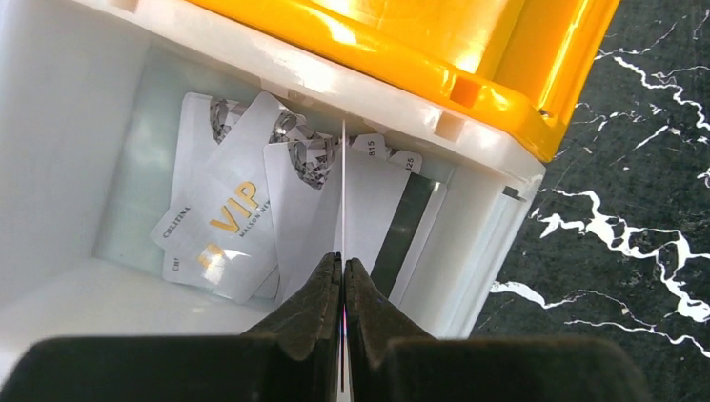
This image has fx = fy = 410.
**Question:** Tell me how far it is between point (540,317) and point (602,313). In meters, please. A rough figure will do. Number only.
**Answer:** 0.03

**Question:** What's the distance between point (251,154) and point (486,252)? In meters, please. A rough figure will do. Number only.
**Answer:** 0.11

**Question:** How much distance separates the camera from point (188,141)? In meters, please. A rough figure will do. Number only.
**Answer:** 0.18

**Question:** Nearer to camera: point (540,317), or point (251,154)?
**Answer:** point (251,154)

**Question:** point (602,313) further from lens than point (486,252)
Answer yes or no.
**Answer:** Yes

